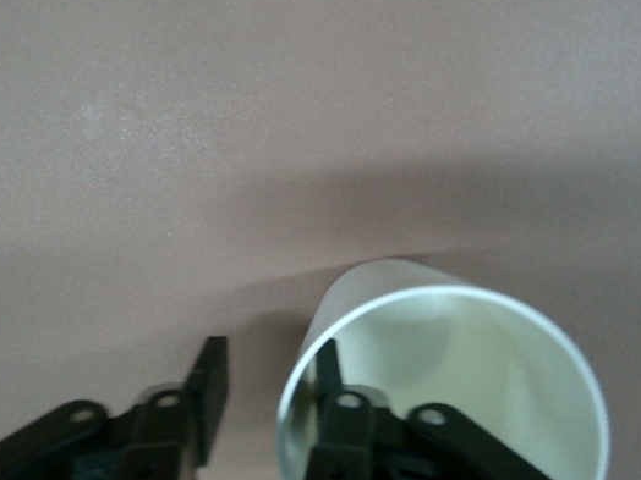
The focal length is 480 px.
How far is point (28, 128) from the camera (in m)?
0.190
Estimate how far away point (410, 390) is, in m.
0.192
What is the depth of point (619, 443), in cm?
19.4
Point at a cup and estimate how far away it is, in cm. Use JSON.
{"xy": [423, 337], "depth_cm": 19.2}
